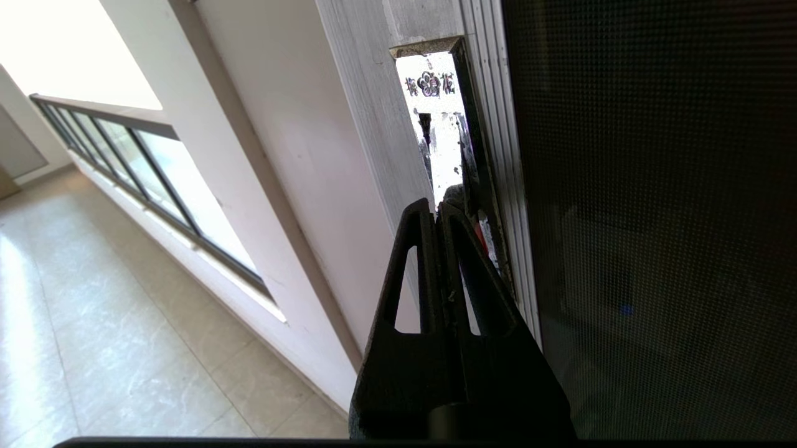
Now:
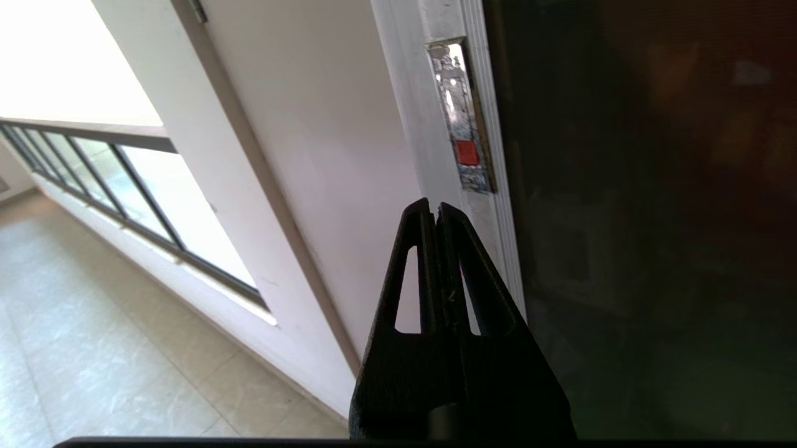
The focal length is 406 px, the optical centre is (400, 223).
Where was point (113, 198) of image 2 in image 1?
[136, 180]
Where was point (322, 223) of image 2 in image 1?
[325, 228]
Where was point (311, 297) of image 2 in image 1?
[316, 302]
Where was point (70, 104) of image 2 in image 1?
[91, 84]
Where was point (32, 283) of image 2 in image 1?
[64, 258]
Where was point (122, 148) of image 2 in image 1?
[138, 132]
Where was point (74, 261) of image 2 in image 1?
[103, 238]
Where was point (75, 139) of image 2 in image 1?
[98, 120]
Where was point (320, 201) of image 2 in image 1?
[322, 205]
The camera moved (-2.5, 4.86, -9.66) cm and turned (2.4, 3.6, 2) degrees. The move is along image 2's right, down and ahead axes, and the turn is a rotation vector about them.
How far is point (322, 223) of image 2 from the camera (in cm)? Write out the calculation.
Match in image 1: (325, 228)
Lens distortion: small
Without the rotation = (325, 228) rotated by (-2.4, -3.6, -2) degrees = (299, 248)
Shift in y = 248 - 223 = 25 px
Pixels from centre = 248 - 223 = 25 px
Depth = (focal length * move down - pixels from centre * move ahead) / shift = (406 * 4.86 - 25 * (-9.66)) / 25 = (1973.16 - (-241.5)) / 25 = 2214.66 / 25 = 88.6 cm
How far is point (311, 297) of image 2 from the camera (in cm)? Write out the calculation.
Match in image 1: (316, 302)
Lens distortion: small
Without the rotation = (316, 302) rotated by (-2.4, -3.6, -2) degrees = (291, 325)
Shift in y = 325 - 297 = 28 px
Pixels from centre = 325 - 223 = 102 px
Depth = (focal length * move down - pixels from centre * move ahead) / shift = (406 * 4.86 - 102 * (-9.66)) / 28 = (1973.16 - (-985.32)) / 28 = 2958.48 / 28 = 105.7 cm
